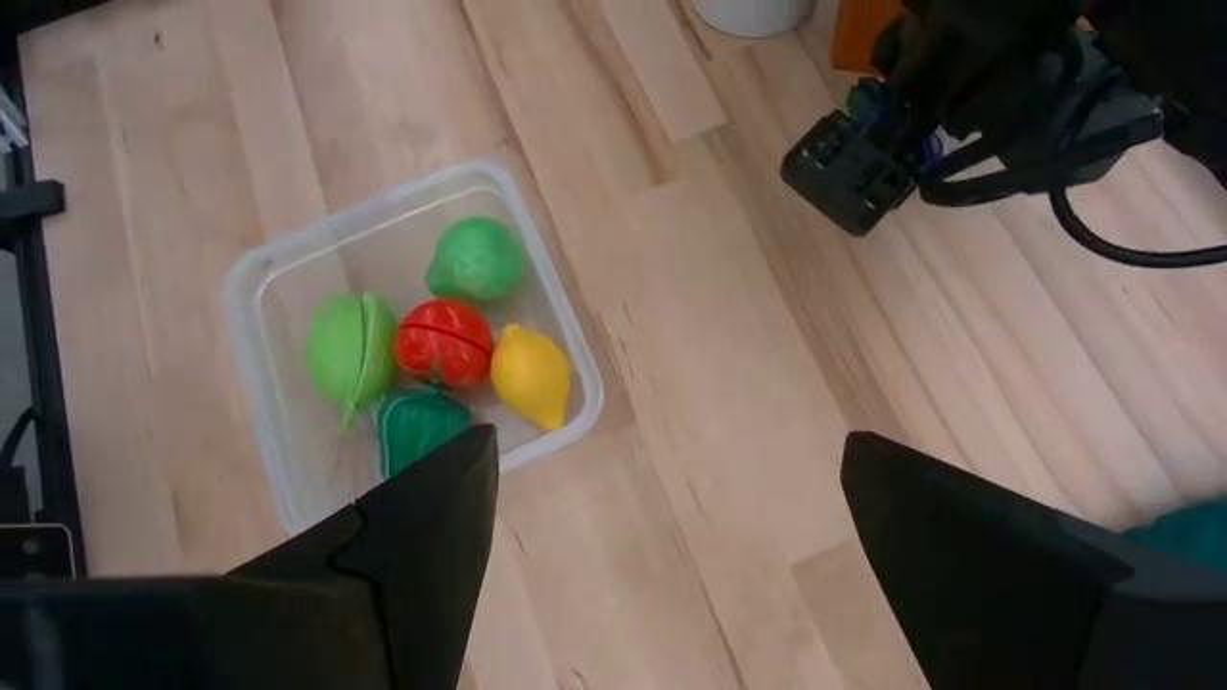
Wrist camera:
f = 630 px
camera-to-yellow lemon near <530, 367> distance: 34 cm
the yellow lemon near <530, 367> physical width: 4 cm
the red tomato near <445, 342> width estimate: 5 cm
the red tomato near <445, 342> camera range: 33 cm
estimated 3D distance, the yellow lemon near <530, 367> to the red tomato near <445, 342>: 5 cm
